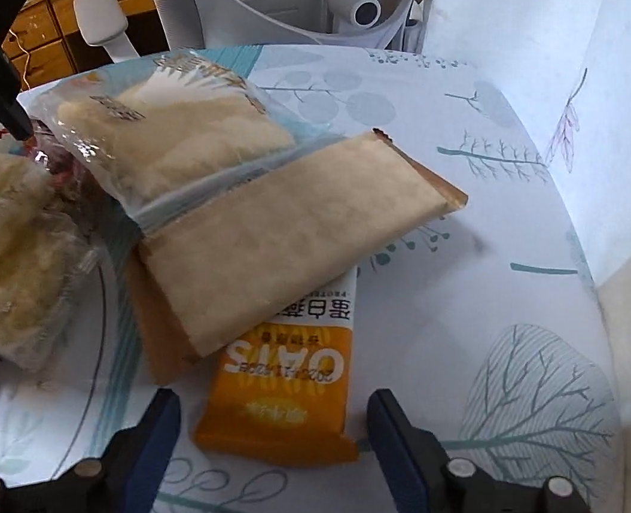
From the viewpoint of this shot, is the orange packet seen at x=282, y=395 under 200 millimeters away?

yep

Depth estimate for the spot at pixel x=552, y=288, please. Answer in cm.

approx. 15.3 centimeters

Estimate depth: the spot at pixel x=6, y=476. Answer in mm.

approx. 92 millimeters

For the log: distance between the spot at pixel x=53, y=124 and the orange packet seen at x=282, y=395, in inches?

approx. 7.2 inches

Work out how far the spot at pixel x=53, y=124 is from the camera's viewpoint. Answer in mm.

approx. 154 millimeters

